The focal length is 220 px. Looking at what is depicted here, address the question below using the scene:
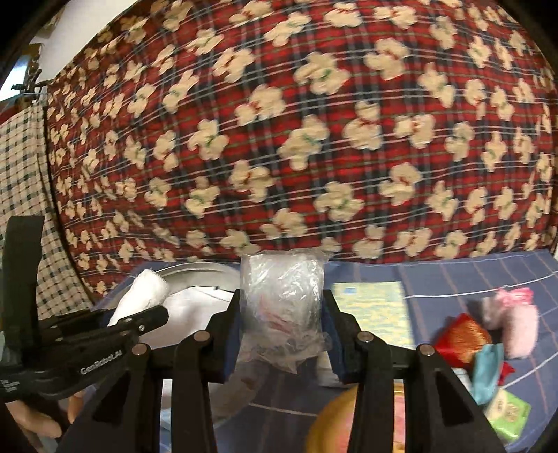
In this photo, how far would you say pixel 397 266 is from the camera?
0.360 metres

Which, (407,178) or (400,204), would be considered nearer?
(407,178)

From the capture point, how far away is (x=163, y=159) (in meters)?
0.341

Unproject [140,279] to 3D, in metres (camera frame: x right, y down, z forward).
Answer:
(-0.130, 0.036, 0.165)

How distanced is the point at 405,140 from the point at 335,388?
13.70 inches

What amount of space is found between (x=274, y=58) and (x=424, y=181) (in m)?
0.308

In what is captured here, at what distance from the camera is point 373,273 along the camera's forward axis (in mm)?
352

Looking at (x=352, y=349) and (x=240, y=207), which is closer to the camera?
(x=352, y=349)

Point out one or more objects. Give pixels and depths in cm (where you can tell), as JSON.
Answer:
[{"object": "red pouch", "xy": [464, 338]}, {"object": "pink plush", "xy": [516, 324]}, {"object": "green packet", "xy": [506, 413]}, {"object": "tin", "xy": [199, 270], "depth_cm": 35.1}, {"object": "crumpled clear plastic bag", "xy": [283, 307]}, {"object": "blue checked cloth", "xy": [488, 279]}]

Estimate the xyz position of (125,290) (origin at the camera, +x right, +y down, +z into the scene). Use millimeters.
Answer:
(-270, 87, 290)

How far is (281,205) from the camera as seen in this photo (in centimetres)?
35.4

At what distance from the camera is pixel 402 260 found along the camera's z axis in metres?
0.376

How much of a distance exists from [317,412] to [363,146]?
13.60 inches

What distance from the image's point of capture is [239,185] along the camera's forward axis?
34.5 centimetres

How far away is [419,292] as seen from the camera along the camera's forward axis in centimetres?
28.5

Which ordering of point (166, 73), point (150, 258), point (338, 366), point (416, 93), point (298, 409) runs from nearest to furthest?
point (338, 366)
point (298, 409)
point (416, 93)
point (166, 73)
point (150, 258)

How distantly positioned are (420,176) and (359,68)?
19.6 centimetres

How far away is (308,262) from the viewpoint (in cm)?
11.5
